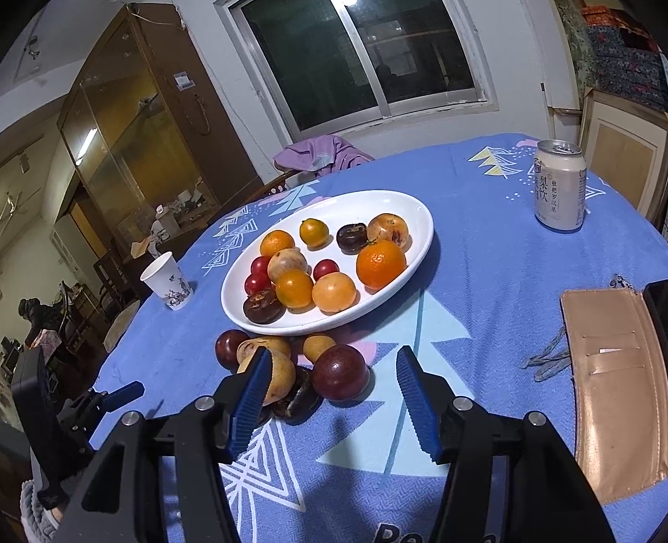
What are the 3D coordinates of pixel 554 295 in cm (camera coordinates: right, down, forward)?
(18.3, 1.7, 16.6)

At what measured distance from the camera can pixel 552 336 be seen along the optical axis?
14.3cm

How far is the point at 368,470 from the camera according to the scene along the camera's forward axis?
0.132 meters

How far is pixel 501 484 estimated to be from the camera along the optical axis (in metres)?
0.090

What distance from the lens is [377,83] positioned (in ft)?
3.688

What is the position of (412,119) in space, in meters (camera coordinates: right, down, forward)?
(0.387, -0.760, 1.145)

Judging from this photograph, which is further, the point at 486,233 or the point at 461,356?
the point at 486,233

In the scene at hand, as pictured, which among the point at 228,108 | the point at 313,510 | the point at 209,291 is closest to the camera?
the point at 313,510

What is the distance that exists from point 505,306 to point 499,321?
0.017 m

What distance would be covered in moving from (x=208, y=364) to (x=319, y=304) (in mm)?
151

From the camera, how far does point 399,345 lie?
0.201 m

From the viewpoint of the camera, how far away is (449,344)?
0.182 m

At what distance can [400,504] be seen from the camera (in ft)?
0.349

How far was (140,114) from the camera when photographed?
0.967 meters

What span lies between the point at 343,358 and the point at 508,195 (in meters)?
0.307

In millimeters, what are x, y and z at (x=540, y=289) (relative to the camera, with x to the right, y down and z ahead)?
(175, 13, 178)

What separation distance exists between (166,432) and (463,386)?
0.554 feet

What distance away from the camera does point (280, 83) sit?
4.100 ft

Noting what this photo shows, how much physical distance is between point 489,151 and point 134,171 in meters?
1.786

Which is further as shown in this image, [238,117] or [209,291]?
[238,117]

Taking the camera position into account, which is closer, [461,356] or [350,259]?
[461,356]

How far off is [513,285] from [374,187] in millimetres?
319

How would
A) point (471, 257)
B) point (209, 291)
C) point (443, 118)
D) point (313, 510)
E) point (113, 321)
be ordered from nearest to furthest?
point (313, 510)
point (471, 257)
point (209, 291)
point (443, 118)
point (113, 321)
